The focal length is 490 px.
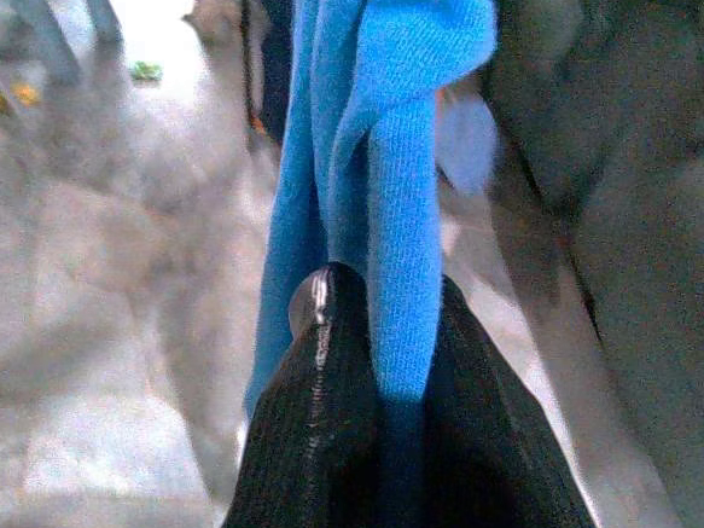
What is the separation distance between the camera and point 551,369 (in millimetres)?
854

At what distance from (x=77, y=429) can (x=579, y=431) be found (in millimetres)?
792

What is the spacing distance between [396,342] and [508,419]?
17 millimetres

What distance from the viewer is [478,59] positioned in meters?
0.073

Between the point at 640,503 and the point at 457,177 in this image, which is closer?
the point at 640,503

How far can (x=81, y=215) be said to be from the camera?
0.973 meters

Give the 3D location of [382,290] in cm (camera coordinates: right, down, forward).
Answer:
(0.4, 0.4, 6.7)

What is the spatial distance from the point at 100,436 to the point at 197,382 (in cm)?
16.0

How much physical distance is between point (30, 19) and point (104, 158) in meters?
0.376

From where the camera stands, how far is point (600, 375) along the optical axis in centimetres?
85.8

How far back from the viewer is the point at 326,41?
0.087 meters

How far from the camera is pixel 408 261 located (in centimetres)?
6.6

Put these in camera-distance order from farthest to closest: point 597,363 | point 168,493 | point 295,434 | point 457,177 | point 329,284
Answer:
point 457,177
point 597,363
point 168,493
point 329,284
point 295,434

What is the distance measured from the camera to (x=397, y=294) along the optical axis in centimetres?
6.6

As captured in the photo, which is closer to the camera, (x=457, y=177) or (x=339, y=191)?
(x=339, y=191)

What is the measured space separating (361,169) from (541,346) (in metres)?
0.883

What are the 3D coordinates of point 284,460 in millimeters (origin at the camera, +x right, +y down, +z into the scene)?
(-8, 22, 54)

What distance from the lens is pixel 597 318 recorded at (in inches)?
34.34

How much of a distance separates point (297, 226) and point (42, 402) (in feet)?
2.720

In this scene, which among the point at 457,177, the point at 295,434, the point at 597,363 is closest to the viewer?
the point at 295,434

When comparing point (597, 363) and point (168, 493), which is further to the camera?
point (597, 363)

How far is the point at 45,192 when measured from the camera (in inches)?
39.41

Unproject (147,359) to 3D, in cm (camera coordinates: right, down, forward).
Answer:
(-34.3, 16.0, 80.7)
